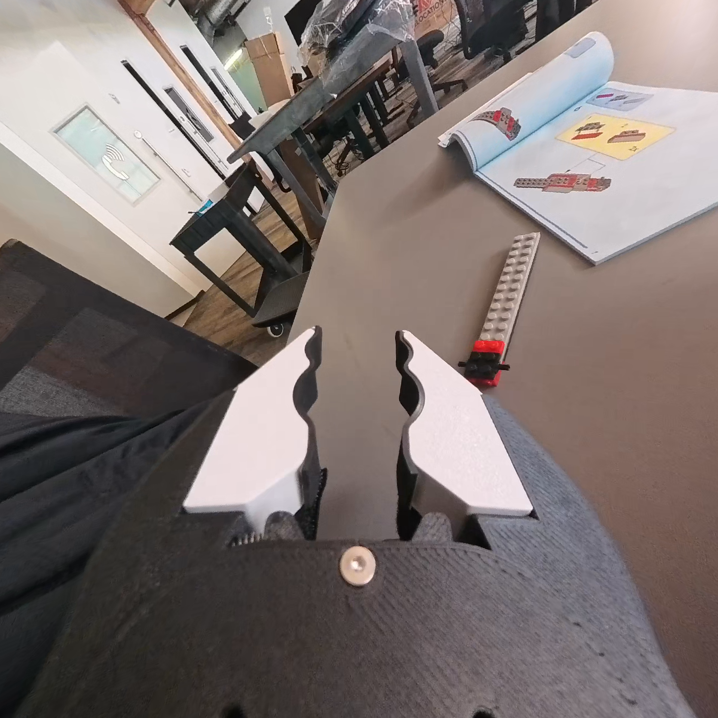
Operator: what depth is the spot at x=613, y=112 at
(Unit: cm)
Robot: Roughly 24.6 cm.
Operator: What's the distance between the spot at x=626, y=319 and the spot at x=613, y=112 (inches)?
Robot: It comes to 8.6 in.
